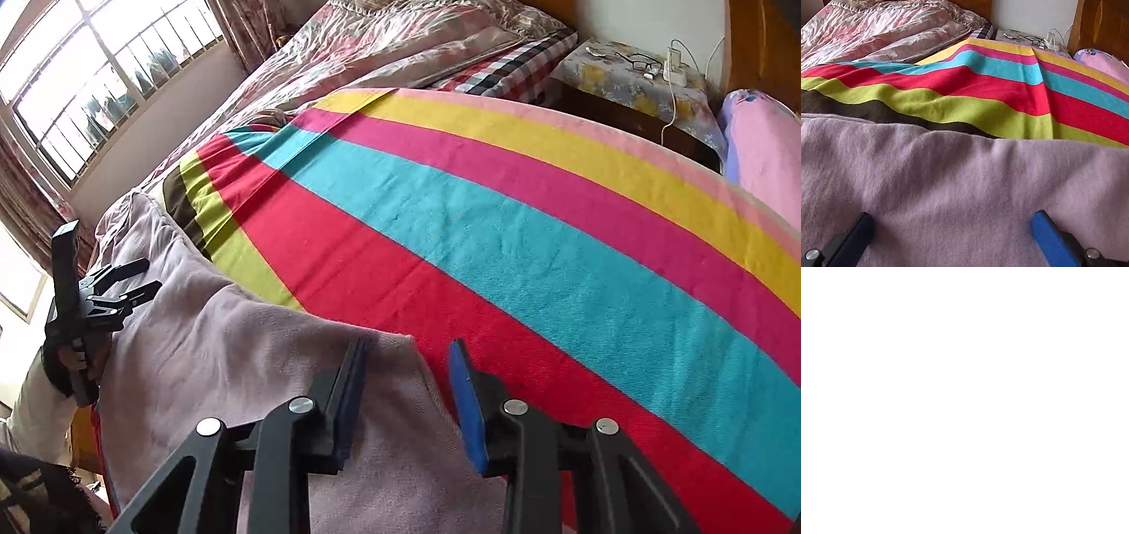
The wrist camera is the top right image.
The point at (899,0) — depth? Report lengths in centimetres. 114.7 centimetres
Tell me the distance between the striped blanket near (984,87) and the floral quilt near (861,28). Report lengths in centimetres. 114.9 centimetres
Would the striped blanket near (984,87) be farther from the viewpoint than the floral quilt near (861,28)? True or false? False
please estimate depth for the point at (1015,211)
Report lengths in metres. 0.100 metres
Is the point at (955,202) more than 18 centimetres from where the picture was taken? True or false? False
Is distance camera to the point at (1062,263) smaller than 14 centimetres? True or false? True
